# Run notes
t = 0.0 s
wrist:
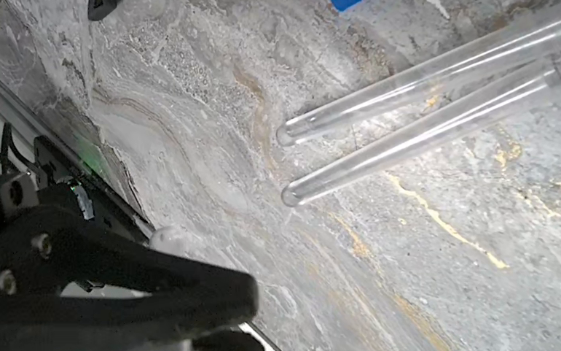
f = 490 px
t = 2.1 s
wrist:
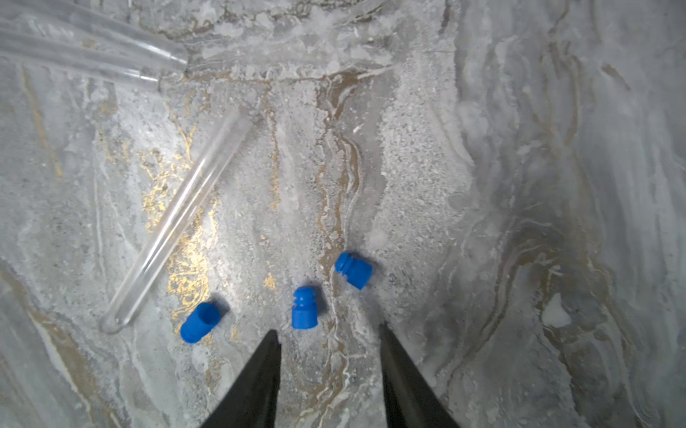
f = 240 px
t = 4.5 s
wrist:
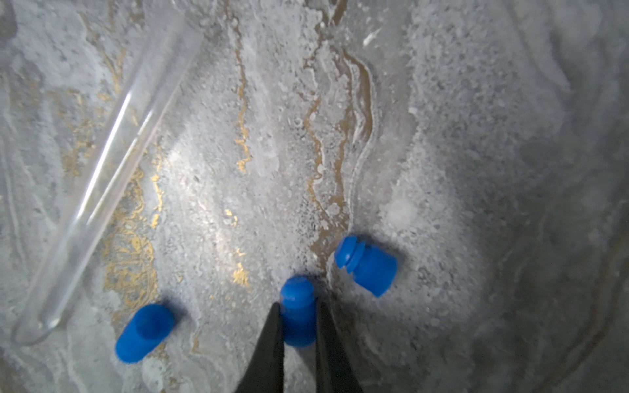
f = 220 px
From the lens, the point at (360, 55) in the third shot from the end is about 0.26 m away.
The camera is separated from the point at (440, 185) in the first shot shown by 0.25 m.
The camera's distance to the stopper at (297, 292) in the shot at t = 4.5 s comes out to 0.09 m.
